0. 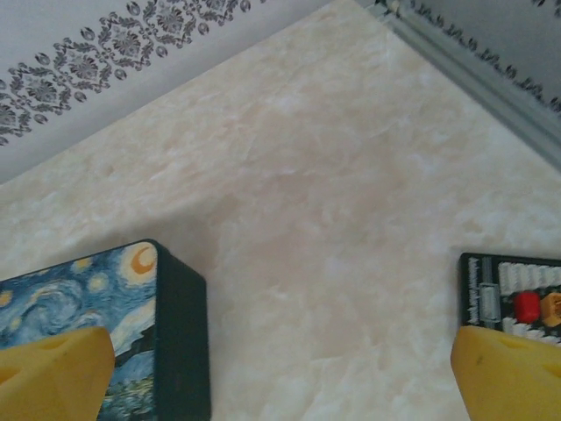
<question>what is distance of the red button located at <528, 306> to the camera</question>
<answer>Approx. 209 mm</answer>
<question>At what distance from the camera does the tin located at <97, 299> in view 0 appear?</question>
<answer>Approx. 237 mm</answer>
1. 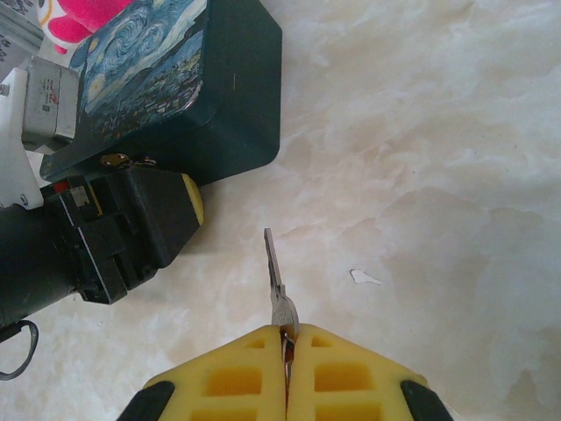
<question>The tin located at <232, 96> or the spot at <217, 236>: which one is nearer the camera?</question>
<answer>The tin located at <232, 96></answer>
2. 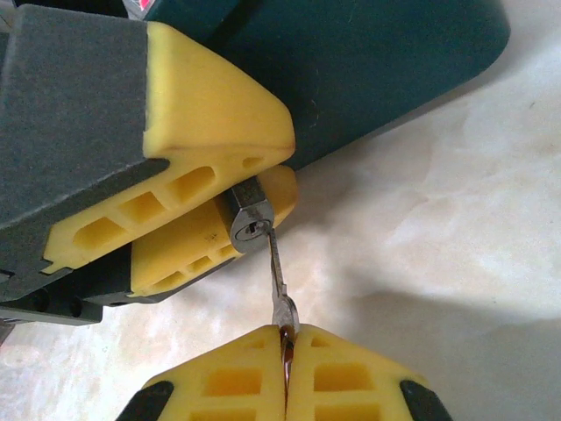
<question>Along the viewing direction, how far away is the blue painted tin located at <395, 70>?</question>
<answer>Approx. 98 mm</answer>
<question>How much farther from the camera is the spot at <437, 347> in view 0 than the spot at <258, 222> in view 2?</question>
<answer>135 mm</answer>
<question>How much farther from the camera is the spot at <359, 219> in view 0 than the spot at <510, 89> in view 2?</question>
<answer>191 mm</answer>
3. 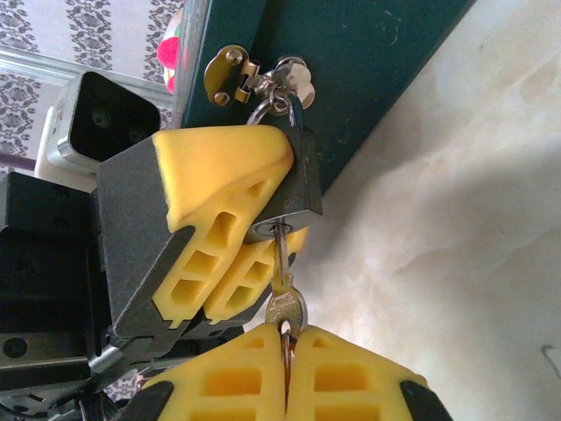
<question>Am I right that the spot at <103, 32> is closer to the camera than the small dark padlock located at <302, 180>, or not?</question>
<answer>No</answer>
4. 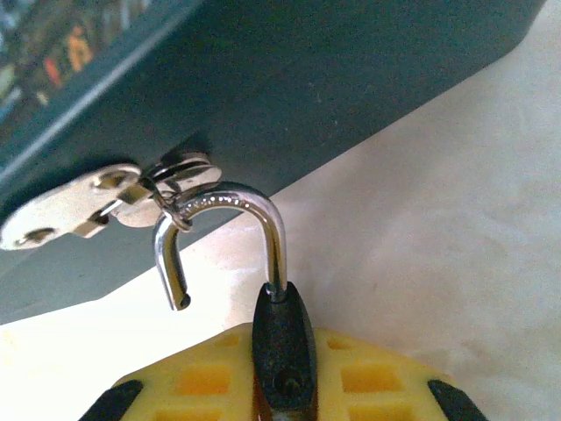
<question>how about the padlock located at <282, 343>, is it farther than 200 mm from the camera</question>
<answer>No</answer>
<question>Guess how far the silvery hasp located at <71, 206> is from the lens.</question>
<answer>Approx. 53 mm</answer>
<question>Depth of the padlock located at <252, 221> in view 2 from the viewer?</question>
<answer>Approx. 94 mm</answer>
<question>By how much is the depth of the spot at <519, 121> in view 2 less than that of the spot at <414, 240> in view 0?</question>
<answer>175 mm</answer>
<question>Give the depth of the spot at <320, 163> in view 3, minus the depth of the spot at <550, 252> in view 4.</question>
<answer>78 mm</answer>
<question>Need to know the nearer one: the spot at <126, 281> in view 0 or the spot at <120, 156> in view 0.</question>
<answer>The spot at <126, 281> in view 0</answer>
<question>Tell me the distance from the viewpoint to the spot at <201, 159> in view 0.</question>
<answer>Approx. 380 mm</answer>
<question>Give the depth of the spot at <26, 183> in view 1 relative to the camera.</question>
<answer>Approx. 168 mm</answer>
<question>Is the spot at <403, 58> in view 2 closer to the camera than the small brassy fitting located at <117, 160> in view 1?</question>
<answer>Yes</answer>
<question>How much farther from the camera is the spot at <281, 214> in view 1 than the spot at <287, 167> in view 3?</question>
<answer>115 mm</answer>
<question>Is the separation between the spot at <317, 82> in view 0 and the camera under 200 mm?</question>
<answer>No</answer>
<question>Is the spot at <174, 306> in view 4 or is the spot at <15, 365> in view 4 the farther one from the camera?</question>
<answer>The spot at <15, 365> in view 4</answer>
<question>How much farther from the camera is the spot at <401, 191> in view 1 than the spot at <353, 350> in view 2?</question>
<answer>99 mm</answer>
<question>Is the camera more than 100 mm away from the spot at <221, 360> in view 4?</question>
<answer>No</answer>
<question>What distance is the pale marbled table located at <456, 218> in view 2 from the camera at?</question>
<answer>Approx. 96 mm</answer>
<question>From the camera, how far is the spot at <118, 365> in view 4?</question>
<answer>Approx. 127 mm</answer>
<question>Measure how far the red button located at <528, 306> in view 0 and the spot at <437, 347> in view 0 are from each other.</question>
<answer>Approx. 61 mm</answer>
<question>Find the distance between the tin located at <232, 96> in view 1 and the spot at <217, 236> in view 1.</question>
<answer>Approx. 95 mm</answer>
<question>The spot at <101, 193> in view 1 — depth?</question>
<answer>Approx. 189 mm</answer>
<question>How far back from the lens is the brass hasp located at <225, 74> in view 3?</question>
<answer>Approx. 105 mm</answer>
